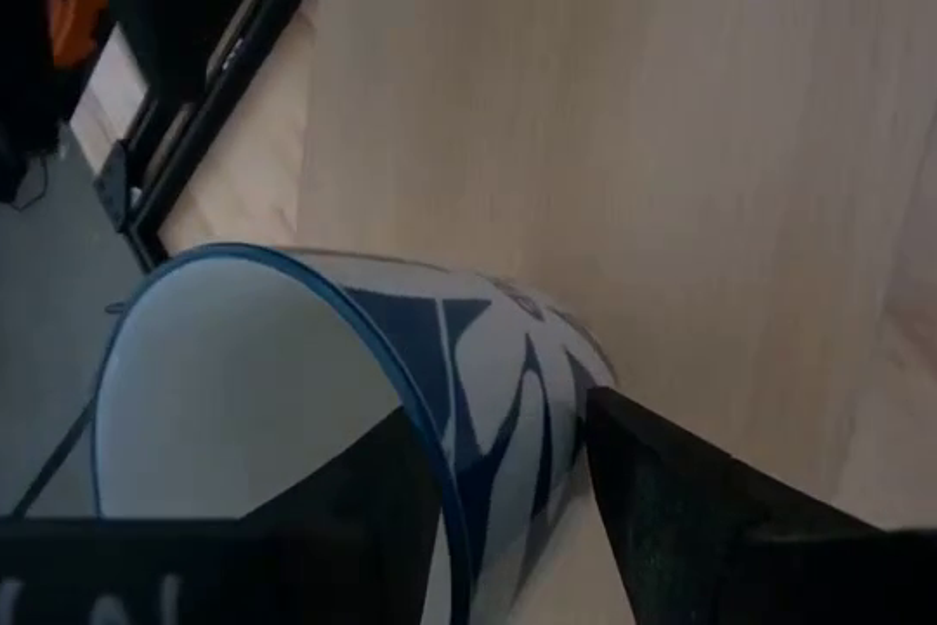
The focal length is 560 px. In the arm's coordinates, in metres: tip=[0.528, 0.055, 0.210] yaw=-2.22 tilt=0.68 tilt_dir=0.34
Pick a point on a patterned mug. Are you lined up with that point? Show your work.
Patterned mug: pixel (280, 344)
Where the gripper would land if lowered straight down: (728, 356)
Gap right in the image ≈ -0.049 m
Gap up in the image ≈ 0.013 m
Image right, in the arm's axes = (cos(yaw), sin(yaw)) = (cos(-2.22), sin(-2.22)) = (-0.605, -0.797)
Image up, in the arm's axes = (-sin(yaw), cos(yaw)) = (0.797, -0.605)
Move = gap right * image right + gap up * image up = -0.049 * (-0.605, -0.797) + 0.013 * (0.797, -0.605) = (0.040, 0.031) m
Goal = tip + move = (0.528, 0.055) + (0.040, 0.031) = (0.568, 0.086) m
Length of the move = sqrt(0.040^2 + 0.031^2) = 0.051 m
Lined up (within 0.02 m)? 0.051 >= 0.02, so no
